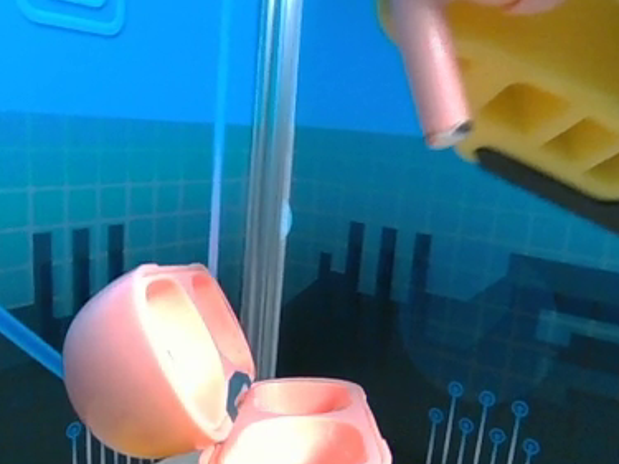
<question>How far does the camera sit from the spot at (147, 23) (inches)? Format: JSON</question>
<answer>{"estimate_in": 26}</answer>
<question>How far does the camera sit from the spot at (563, 405) (inches)? Format: JSON</question>
<answer>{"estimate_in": 26}</answer>
<question>How far does the camera sit from the spot at (172, 345) (inches)? Format: JSON</question>
<answer>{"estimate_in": 3}</answer>
<question>How far does the camera sit from the spot at (489, 189) (inches)? Format: JSON</question>
<answer>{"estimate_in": 27}</answer>
<question>How far does the camera sit from the spot at (332, 334) (inches)? Format: JSON</question>
<answer>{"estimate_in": 32}</answer>
